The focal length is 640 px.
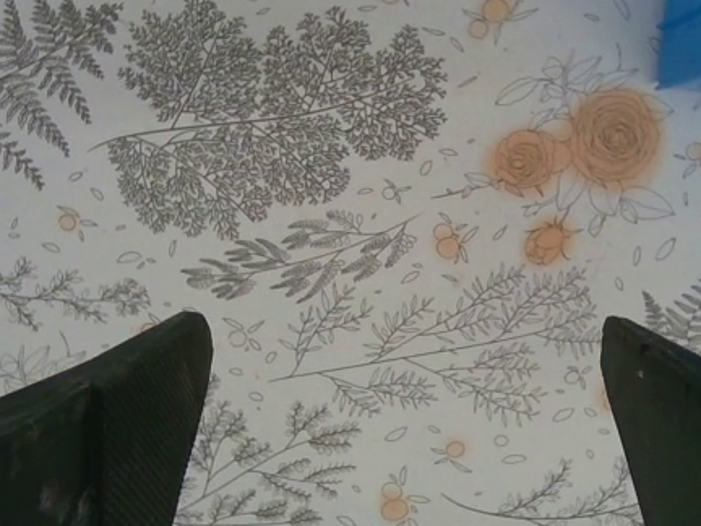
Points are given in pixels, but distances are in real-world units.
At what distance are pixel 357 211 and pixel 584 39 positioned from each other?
12.7 centimetres

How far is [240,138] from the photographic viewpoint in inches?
11.43

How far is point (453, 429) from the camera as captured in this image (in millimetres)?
304

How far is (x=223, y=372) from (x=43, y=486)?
231 mm

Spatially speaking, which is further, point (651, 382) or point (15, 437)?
point (651, 382)

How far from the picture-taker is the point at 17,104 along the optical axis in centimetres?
29.5

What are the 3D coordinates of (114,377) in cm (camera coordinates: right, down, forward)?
(-3.6, 1.8, 10.1)

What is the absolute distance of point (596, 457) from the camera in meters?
0.301

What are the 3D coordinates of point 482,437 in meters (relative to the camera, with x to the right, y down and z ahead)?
(0.064, 0.084, 0.304)

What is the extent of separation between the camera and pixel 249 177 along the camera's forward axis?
0.960 feet

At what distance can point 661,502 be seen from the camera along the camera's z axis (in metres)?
0.115

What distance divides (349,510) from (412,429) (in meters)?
0.052

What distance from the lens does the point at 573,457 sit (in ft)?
0.991

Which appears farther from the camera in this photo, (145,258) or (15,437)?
(145,258)

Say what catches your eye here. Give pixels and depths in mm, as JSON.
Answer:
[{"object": "floral tablecloth", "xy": [292, 133], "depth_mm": 288}]

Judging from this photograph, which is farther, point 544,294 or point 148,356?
point 544,294

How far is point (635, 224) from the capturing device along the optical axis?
28.3 centimetres

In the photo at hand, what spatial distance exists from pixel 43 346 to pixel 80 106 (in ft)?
0.375
